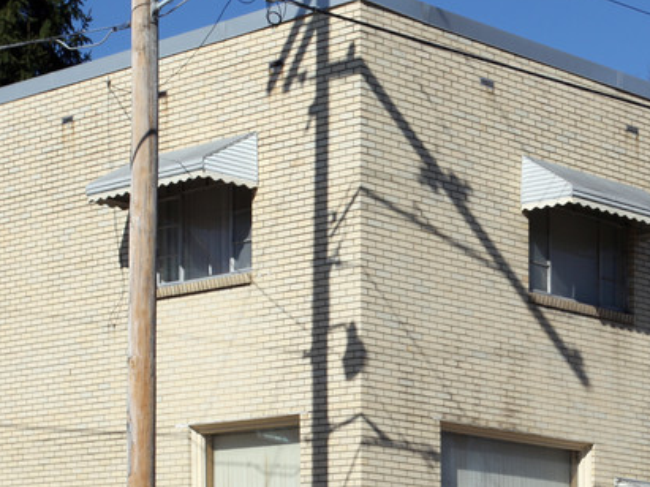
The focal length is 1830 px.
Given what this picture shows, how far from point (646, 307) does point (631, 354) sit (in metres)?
0.61

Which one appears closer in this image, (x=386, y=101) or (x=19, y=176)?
(x=386, y=101)

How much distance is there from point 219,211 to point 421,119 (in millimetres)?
2462

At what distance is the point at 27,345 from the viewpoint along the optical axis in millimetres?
21079

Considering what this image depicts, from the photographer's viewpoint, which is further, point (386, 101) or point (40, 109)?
point (40, 109)

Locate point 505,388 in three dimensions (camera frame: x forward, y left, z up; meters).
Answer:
(18.76, -1.85, -1.49)

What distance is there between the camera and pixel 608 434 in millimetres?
19665

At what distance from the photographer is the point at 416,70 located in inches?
727

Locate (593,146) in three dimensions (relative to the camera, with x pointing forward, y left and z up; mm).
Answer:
(20138, -2968, 1083)

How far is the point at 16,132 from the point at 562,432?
289 inches

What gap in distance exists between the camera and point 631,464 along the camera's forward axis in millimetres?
19909

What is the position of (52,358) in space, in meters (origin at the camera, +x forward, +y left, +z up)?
(20.77, 3.02, -1.29)

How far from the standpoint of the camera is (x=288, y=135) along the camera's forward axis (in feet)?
60.9

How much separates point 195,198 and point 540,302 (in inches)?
150

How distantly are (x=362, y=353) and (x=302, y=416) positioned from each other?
1.00 metres

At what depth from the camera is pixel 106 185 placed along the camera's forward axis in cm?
1860

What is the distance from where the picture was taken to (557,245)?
1972 cm

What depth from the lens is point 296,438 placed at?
60.2 ft

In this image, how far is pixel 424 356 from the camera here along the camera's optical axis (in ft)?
59.1

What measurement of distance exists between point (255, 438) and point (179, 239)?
8.01 ft
